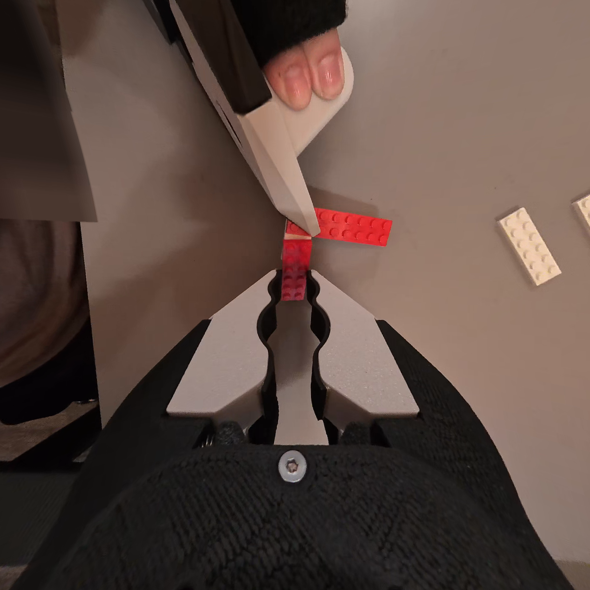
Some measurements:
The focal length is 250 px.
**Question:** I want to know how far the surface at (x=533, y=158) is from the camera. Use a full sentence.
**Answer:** Along the camera's viewing axis, the surface at (x=533, y=158) is 155 millimetres out.

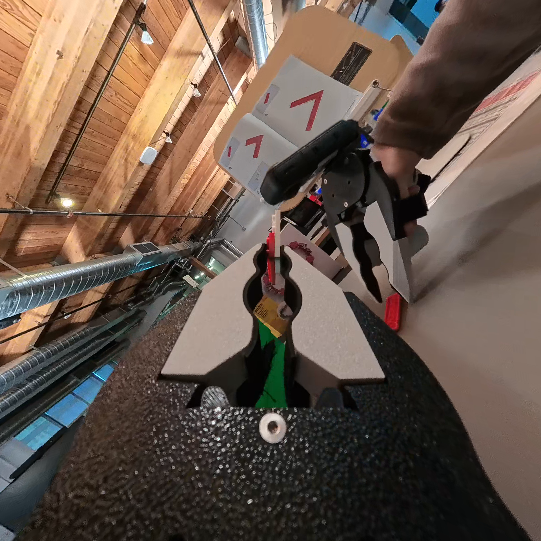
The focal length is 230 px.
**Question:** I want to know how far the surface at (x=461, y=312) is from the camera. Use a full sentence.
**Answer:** Along the camera's viewing axis, the surface at (x=461, y=312) is 170 millimetres out.

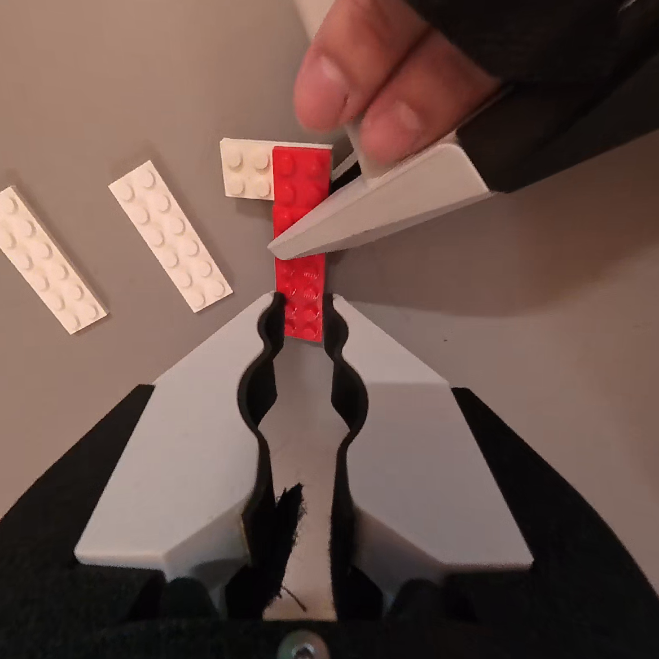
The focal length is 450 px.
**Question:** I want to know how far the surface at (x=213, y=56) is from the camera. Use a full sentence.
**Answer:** Along the camera's viewing axis, the surface at (x=213, y=56) is 132 millimetres out.

